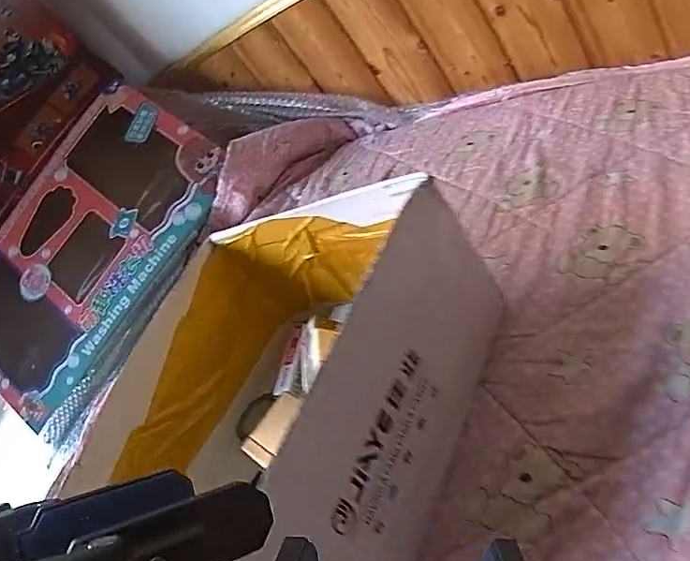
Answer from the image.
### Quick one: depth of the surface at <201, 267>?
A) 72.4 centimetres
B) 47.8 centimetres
B) 47.8 centimetres

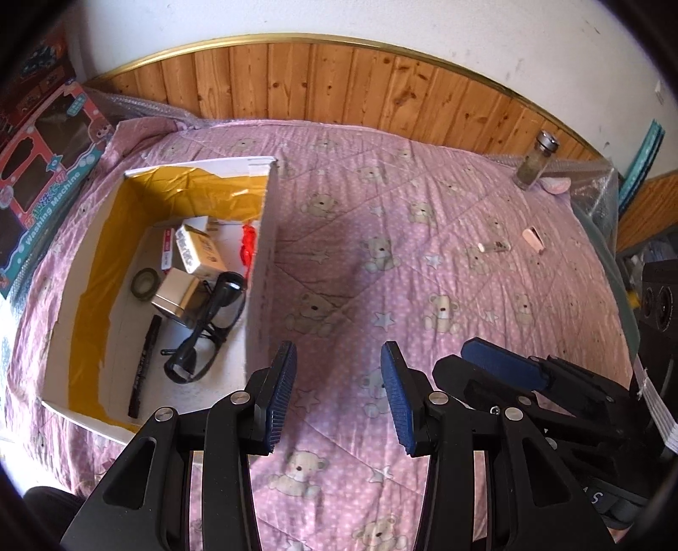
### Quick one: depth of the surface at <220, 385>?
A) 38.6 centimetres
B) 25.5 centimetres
B) 25.5 centimetres

